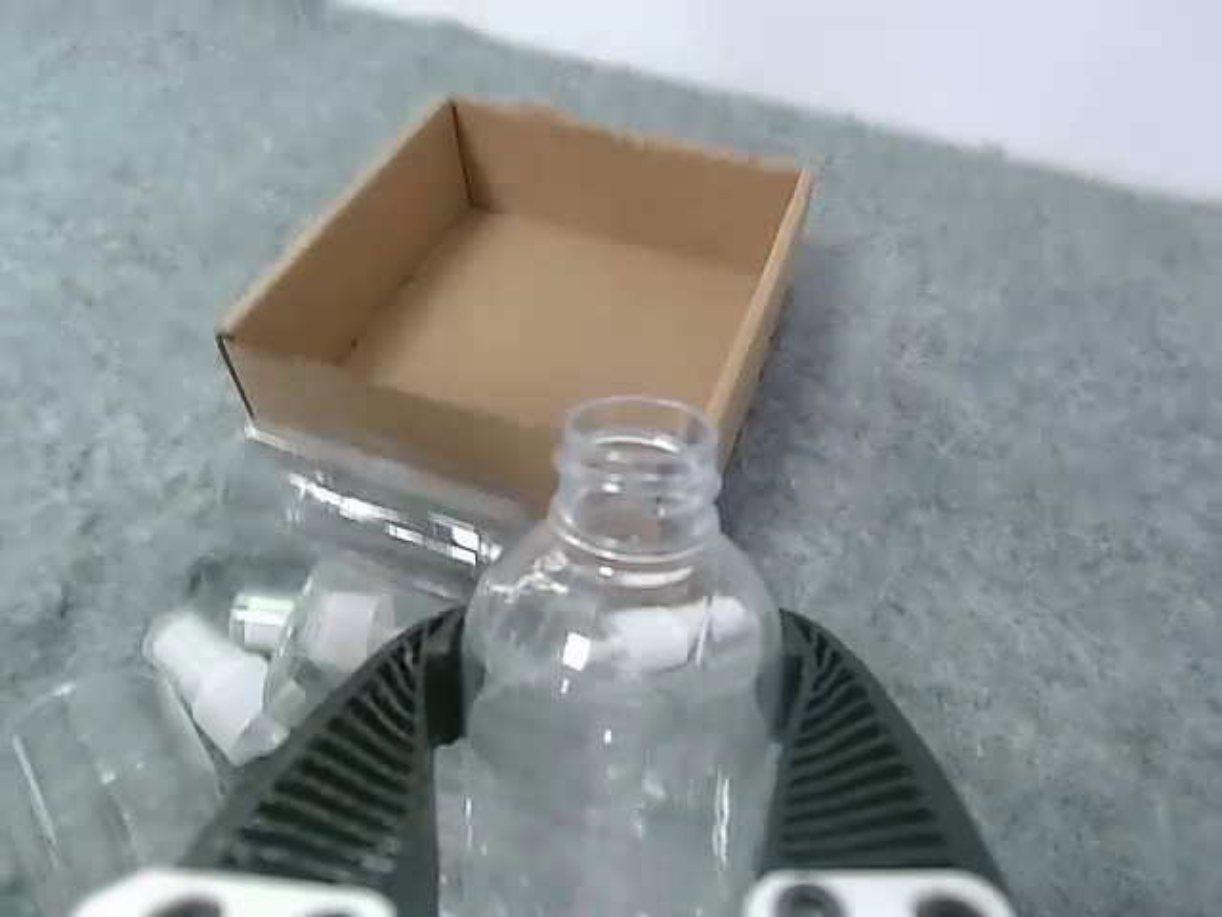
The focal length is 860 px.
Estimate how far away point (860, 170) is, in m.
0.413
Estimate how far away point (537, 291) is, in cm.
34.9
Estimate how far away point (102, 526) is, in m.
0.276
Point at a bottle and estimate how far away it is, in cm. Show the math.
Pixel: (621, 635)
Edge pixels: (464, 656), (777, 658)
Apparent size = √((777 − 464)² + (658 − 656)²) = 313 px
True size ≈ 4.1 cm
Depth = focal length × true size / apparent size = 860 × 4.1 / 313 = 11.3 cm
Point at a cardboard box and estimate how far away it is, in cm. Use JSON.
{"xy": [527, 262], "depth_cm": 36.1}
